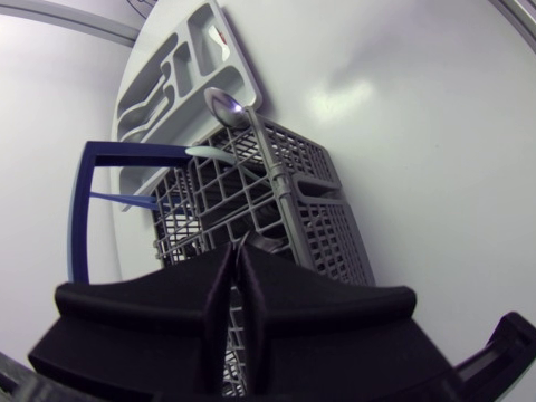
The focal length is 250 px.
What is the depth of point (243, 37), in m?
0.347
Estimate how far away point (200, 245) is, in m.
0.181
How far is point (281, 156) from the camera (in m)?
0.164
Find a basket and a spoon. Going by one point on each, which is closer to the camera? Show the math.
Basket: at (328, 212), depth ≈ 18.0 cm
Spoon: at (228, 108), depth ≈ 15.5 cm
Depths: 15.5 < 18.0
Closer: spoon
